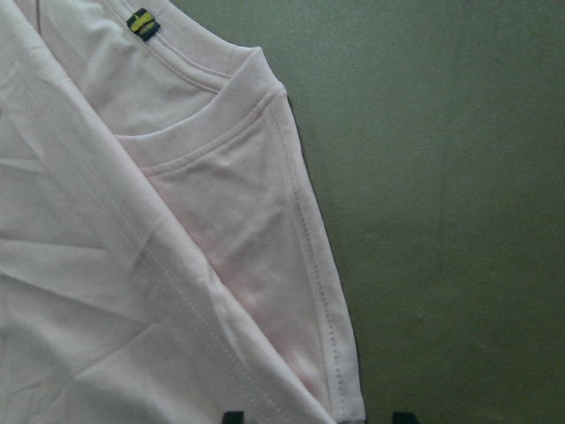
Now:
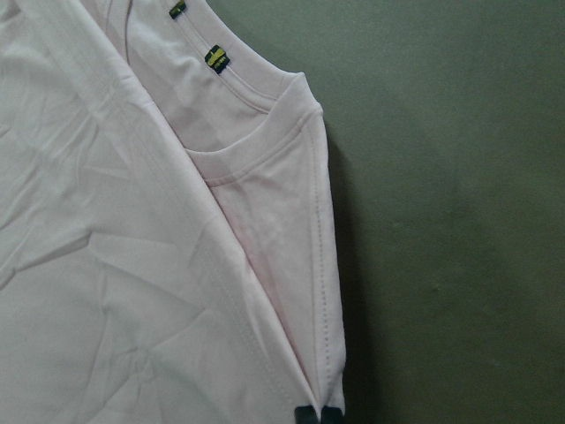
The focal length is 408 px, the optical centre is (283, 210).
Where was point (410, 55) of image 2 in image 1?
[385, 23]
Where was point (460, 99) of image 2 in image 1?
[448, 77]
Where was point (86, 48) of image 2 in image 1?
out of view
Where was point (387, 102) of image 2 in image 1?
[357, 80]
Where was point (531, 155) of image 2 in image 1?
[537, 147]
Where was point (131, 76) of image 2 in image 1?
[40, 47]
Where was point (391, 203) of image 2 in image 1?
[363, 208]
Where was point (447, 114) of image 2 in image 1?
[432, 96]
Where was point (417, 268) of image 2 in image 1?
[396, 291]
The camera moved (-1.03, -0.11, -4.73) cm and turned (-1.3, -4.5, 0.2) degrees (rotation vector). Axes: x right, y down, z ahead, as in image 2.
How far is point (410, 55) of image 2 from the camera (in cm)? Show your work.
Same point in image 1: (385, 23)
Lens distortion: small
With the camera's turn undone = (385, 23) rotated by (1.3, 4.5, -0.2) degrees = (420, 7)
Parallax in y = 7 - 55 = -48 px
Pixels from centre = 7 - 210 = -203 px
Depth = (focal length × move down - pixels from centre × move ahead) / parallax = (408 × (-0.11) - (-203) × (-4.73)) / (-48) = (-44.88 - 960.19) / (-48) = -1005.07 / (-48) = 20.9 cm
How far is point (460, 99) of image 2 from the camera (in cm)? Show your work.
Same point in image 1: (448, 77)
Lens distortion: small
With the camera's turn undone = (448, 77) rotated by (1.3, 4.5, -0.2) degrees = (488, 61)
Parallax in y = 61 - 99 = -38 px
Pixels from centre = 61 - 210 = -149 px
Depth = (focal length × move down - pixels from centre × move ahead) / parallax = (408 × (-0.11) - (-149) × (-4.73)) / (-38) = (-44.88 - 704.77) / (-38) = -749.65 / (-38) = 19.7 cm
